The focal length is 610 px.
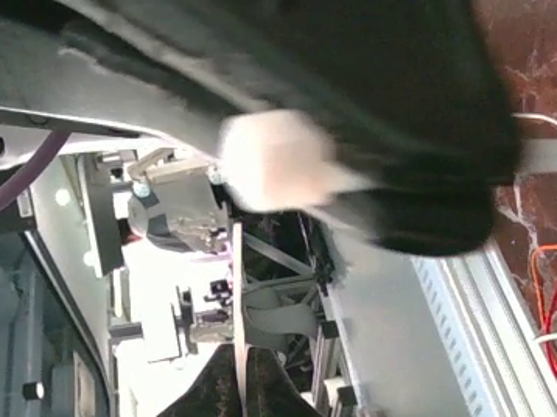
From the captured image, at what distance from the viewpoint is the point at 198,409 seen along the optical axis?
0.093 metres

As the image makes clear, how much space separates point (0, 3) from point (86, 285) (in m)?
5.115

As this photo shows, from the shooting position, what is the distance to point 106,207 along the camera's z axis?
116.3 centimetres

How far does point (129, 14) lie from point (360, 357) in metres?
0.757

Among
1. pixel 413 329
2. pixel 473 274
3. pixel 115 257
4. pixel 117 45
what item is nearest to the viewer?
pixel 117 45

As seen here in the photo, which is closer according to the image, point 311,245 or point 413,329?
point 413,329

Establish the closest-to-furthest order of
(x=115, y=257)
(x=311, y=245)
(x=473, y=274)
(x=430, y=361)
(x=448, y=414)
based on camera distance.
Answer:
(x=473, y=274) < (x=448, y=414) < (x=430, y=361) < (x=311, y=245) < (x=115, y=257)

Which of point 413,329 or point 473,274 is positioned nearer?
point 473,274

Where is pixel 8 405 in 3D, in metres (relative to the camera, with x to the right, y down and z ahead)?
(-1.856, 1.346, 3.975)

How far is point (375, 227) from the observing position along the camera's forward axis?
0.184 feet

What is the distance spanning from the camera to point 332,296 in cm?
90.3

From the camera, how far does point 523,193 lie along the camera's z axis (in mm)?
353

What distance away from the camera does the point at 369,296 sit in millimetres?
700

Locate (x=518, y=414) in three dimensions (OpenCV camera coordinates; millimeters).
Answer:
(152, 130, 379)

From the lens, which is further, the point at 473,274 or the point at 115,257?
the point at 115,257

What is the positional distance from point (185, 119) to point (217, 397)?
0.047m

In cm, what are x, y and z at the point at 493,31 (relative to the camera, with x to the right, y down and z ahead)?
(12.3, -10.0, 36.7)

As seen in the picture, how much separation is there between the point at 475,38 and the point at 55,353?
4898 millimetres

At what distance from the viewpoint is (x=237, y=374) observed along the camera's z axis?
0.371 ft

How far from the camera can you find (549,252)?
33.2cm

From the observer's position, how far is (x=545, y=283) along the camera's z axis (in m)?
0.338

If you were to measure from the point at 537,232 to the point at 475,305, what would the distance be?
100 millimetres

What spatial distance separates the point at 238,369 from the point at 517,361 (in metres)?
0.308
